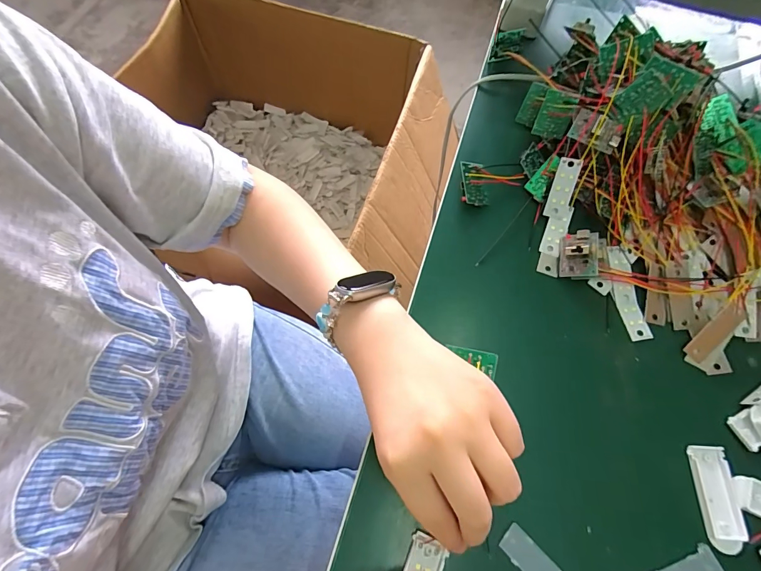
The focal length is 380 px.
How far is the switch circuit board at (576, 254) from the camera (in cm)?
28.4
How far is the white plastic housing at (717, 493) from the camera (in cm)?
23.0
